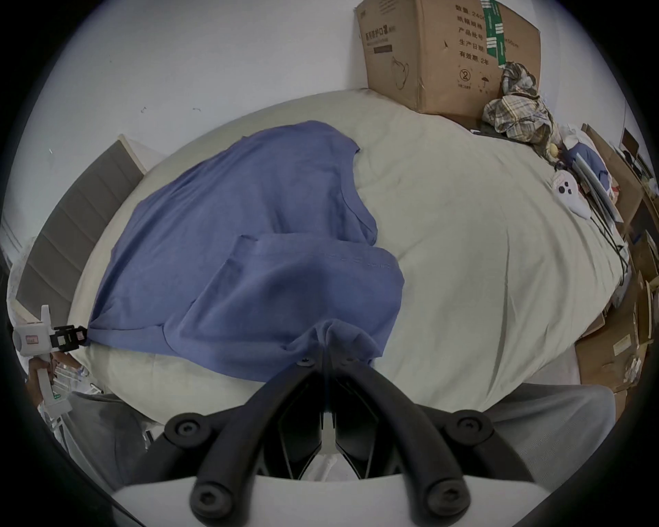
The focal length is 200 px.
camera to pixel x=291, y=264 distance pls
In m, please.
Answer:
0.152 m.
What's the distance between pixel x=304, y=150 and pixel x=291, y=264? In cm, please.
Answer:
24.4 cm.
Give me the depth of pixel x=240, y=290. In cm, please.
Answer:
14.8 cm.
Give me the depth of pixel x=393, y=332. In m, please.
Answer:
0.138 m.
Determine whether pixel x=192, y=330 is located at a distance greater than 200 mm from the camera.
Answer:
No.
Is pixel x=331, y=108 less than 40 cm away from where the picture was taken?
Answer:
No.
